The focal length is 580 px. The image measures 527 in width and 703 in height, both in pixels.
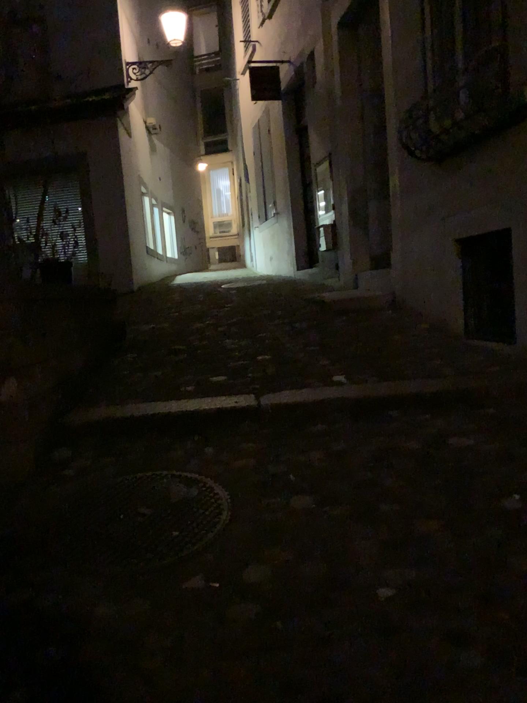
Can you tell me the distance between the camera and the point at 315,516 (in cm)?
221

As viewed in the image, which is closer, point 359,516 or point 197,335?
point 359,516

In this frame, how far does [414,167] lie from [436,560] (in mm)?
3566

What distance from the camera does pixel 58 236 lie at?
445 cm

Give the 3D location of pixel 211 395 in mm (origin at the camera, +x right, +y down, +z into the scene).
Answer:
(-299, 303, 3398)

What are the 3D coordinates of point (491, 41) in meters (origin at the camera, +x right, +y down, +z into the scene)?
(1.36, -1.79, 3.44)

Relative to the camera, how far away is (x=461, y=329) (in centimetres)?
450

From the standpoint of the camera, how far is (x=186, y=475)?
2.57 metres

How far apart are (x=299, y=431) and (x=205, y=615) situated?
1321 mm

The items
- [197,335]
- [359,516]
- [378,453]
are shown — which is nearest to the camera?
[359,516]

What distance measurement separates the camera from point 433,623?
1.68 meters

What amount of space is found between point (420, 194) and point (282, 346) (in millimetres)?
1696

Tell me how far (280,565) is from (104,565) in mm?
595

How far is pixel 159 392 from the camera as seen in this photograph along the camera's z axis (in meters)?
3.46

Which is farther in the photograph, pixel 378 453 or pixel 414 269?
pixel 414 269

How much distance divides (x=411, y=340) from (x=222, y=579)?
9.23ft

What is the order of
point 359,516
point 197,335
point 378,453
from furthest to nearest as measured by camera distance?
point 197,335 → point 378,453 → point 359,516

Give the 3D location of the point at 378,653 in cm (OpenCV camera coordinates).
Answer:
(32, 84, 157)

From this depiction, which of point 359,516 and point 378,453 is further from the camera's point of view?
point 378,453

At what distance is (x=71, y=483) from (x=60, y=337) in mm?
959

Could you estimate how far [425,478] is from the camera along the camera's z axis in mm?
2467

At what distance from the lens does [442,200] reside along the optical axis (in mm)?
4395

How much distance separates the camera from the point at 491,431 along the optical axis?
2.84 metres
